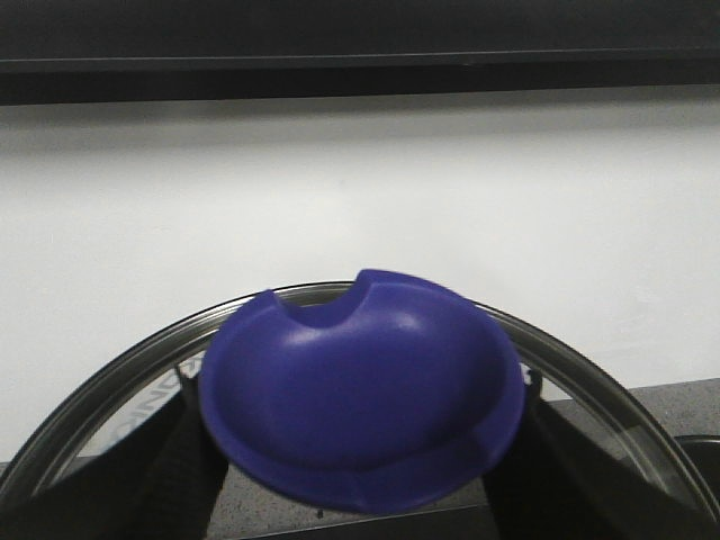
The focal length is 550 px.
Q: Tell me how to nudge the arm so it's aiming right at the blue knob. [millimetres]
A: To point right at the blue knob, I need to shift 2 mm to the right and 7 mm up.
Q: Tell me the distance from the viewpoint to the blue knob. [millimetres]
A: The blue knob sits 106 mm from the camera.
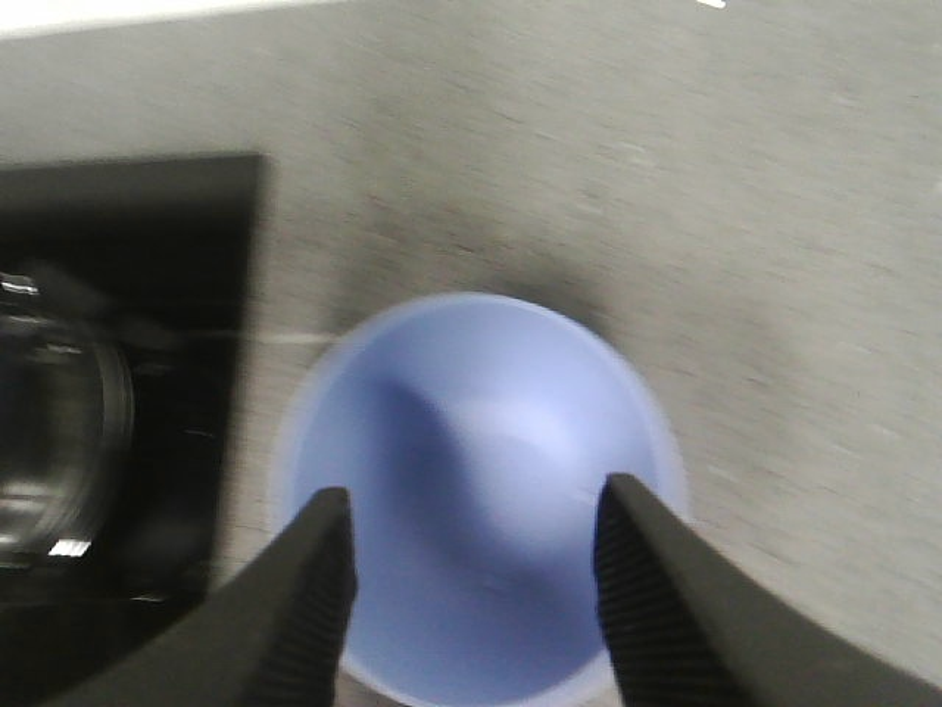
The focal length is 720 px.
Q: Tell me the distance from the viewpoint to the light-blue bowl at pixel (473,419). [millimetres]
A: The light-blue bowl sits 324 mm from the camera.
